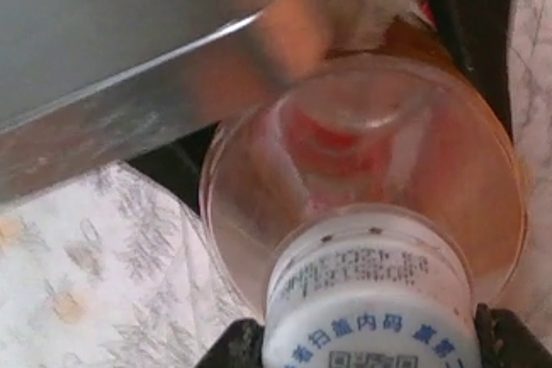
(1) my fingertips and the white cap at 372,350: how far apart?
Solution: approx. 1.7 cm
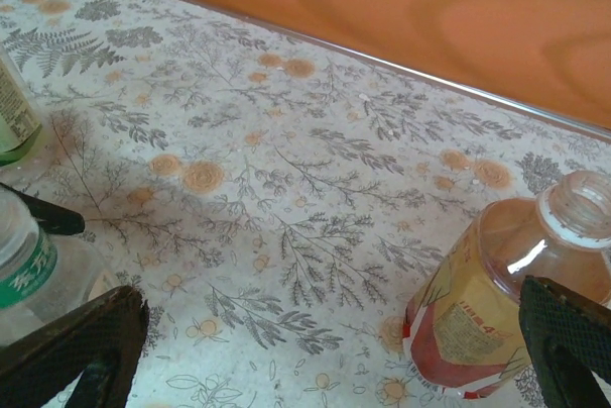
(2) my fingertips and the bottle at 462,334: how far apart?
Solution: approx. 14.1 cm
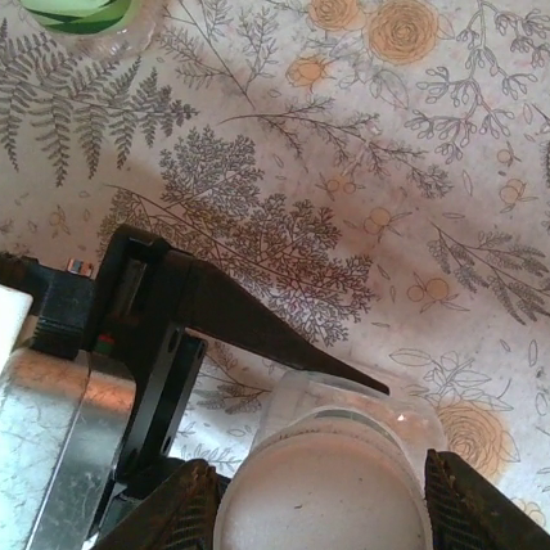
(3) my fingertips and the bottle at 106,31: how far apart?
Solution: approx. 26.4 cm
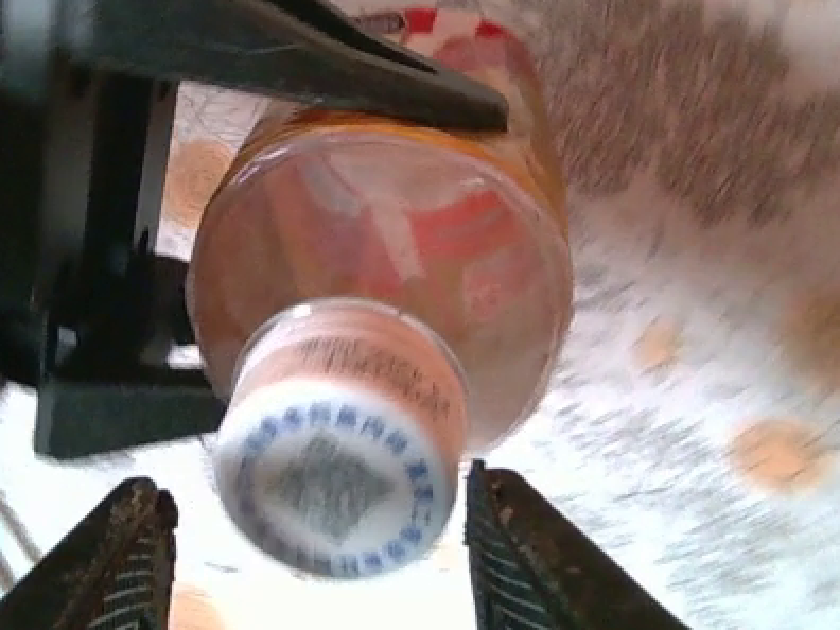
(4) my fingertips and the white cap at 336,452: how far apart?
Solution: approx. 0.8 cm
